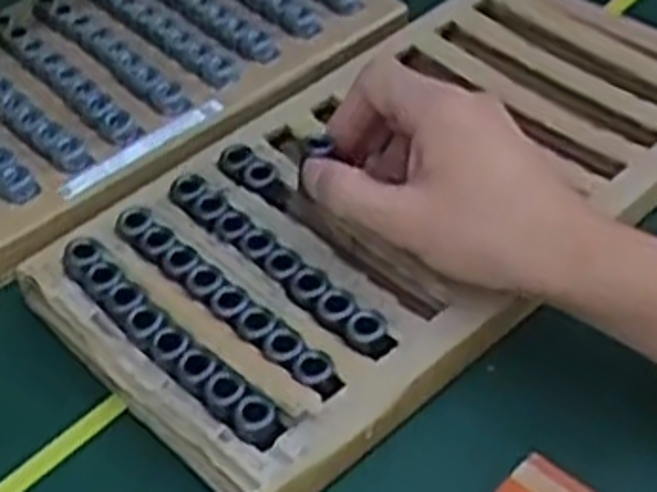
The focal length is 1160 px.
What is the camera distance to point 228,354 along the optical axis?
0.481 meters

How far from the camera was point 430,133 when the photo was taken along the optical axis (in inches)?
19.33

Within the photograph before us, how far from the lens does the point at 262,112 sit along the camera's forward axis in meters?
0.611

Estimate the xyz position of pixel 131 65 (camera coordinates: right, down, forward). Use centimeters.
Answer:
(-10.9, -10.0, 63.6)

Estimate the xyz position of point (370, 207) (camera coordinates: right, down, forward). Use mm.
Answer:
(18, -17, 495)

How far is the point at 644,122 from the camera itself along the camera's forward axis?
1.947 feet

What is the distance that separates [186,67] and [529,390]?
27.3 cm

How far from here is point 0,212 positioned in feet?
1.854

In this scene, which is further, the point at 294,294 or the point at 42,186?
the point at 42,186

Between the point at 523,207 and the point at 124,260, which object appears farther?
the point at 124,260

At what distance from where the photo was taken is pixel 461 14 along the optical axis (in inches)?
25.83

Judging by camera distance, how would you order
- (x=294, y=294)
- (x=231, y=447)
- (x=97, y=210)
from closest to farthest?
(x=231, y=447), (x=294, y=294), (x=97, y=210)

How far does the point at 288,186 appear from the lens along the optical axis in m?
0.565

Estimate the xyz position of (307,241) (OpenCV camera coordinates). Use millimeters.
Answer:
(-10, -2, 529)

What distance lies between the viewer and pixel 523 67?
25.12 inches

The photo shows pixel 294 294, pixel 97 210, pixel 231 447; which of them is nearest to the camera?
pixel 231 447

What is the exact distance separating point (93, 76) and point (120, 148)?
61 millimetres

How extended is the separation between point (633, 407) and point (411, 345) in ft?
0.302

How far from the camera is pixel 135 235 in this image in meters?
0.541

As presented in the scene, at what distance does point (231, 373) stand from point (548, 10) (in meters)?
0.312

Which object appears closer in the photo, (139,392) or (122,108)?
(139,392)

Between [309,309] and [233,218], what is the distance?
0.218 ft

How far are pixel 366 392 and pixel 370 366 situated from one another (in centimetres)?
1.2
